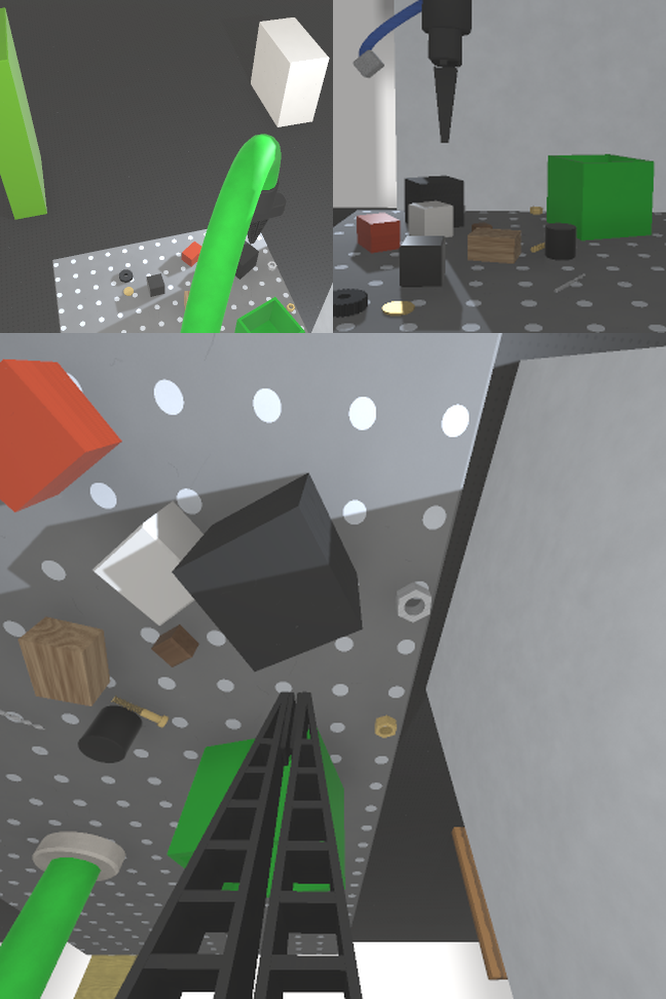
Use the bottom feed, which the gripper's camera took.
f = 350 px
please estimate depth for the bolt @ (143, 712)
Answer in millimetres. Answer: about 274 millimetres
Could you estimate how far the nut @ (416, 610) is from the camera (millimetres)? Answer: about 216 millimetres
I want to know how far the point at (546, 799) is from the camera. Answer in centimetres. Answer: about 62.9 centimetres
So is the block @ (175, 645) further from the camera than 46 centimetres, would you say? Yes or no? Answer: no
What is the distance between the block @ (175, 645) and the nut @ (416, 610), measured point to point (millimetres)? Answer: about 150 millimetres
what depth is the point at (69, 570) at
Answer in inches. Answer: about 8.2 inches
